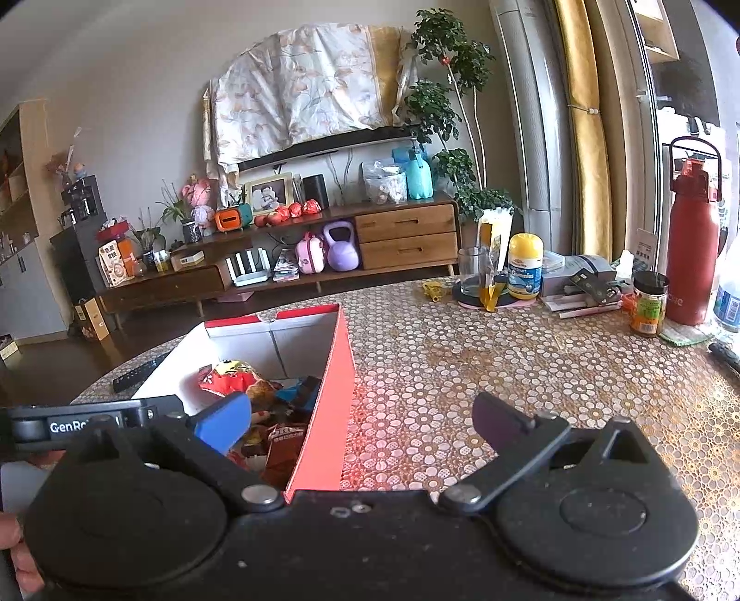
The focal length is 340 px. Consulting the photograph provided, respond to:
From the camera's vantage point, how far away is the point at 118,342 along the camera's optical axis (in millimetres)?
1939

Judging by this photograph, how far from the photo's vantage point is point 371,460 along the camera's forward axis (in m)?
0.33

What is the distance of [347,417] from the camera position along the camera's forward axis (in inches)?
15.03

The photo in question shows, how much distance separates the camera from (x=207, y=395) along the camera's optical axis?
17.16 inches

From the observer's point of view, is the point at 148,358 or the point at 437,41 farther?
the point at 437,41

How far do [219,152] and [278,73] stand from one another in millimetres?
566

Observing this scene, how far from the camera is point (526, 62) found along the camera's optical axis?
1.17 metres

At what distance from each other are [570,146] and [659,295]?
4.443 feet

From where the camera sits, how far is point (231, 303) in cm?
213.2

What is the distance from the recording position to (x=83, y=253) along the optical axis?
188.1 centimetres

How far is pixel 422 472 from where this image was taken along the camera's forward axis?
0.30m

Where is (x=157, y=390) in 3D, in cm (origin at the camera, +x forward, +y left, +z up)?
(34.2, 24.0, -8.8)

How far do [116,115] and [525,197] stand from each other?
2797 millimetres

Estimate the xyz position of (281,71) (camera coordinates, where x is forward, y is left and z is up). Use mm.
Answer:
(1517, 455, 1343)

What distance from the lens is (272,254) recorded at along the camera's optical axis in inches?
77.40

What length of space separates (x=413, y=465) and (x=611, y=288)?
1.544ft

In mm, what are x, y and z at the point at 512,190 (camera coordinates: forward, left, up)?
(1677, -811, 680)

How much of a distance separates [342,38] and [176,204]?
4.745 ft

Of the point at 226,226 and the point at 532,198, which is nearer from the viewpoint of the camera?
the point at 532,198

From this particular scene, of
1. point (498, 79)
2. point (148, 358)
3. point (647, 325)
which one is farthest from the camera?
point (498, 79)

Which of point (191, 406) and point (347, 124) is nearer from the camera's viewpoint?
point (191, 406)

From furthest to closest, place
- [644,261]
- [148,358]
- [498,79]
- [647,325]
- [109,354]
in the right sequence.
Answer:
[109,354], [498,79], [148,358], [644,261], [647,325]

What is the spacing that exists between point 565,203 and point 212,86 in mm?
2097
